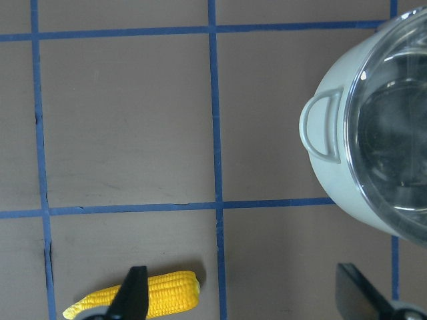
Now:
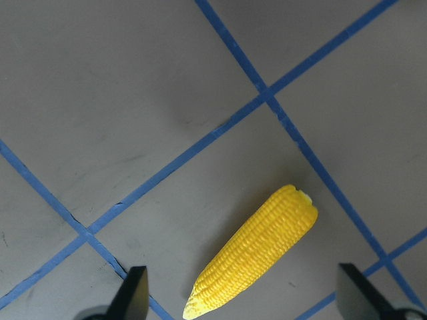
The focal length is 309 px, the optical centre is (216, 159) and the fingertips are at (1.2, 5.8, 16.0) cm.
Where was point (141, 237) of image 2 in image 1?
[77, 239]
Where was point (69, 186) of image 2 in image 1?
[60, 175]
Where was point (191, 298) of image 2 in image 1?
[77, 303]
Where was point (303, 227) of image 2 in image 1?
[181, 306]
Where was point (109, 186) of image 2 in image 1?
[83, 192]
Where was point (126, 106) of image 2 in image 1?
[131, 153]
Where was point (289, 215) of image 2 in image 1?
[177, 291]
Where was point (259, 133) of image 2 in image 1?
[199, 225]
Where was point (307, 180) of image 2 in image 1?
[208, 278]
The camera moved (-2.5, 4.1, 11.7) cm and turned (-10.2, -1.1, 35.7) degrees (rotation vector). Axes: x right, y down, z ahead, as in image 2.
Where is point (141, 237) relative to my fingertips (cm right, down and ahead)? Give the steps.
Same point in image 1: (77, 239)
Lens distortion: small
Corrected for the turn = (77, 239) rotated by (10.2, 1.1, -35.7) degrees = (143, 245)
Shift in y = 245 − 237 = 8 px, too small to triangulate
Depth by eye ≈ 33.3 cm
Right of the camera = (x − centre x) × depth / focal length = (141 − 216) × 33.3 / 309 = -8.1 cm
Down from the camera = (y − centre y) × depth / focal length = (237 − 159) × 33.3 / 309 = 8.4 cm
From the fingertips = (right, down, depth) − fingertips = (-8.1, 8.4, 33.3) − (1.2, 5.8, 16.0) = (-9.3, 2.6, 17.3) cm
If I closed now, would that point be between the fingertips? no
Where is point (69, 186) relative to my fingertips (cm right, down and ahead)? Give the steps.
Same point in image 1: (60, 175)
Lens distortion: small
Corrected for the turn = (60, 175) rotated by (10.2, 1.1, -35.7) degrees = (91, 208)
Shift in x = 91 − 69 = 22 px
Pixels from centre = 91 − 216 = -125 px
Depth = (focal length × move right − pixels from centre × move ahead) / shift = (309 × (-2.5) − (-125) × 11.7) / 22 = (-772.5 − (-1462.5)) / 22 = 690 / 22 = 31.4 cm
Right of the camera = (x − centre x) × depth / focal length = (69 − 216) × 31.4 / 309 = -14.9 cm
Down from the camera = (y − centre y) × depth / focal length = (186 − 159) × 31.4 / 309 = 2.7 cm
From the fingertips = (right, down, depth) − fingertips = (-14.9, 2.7, 31.4) − (1.2, 5.8, 16.0) = (-16.1, -3.1, 15.4) cm
If I closed now, would that point be between the fingertips? no
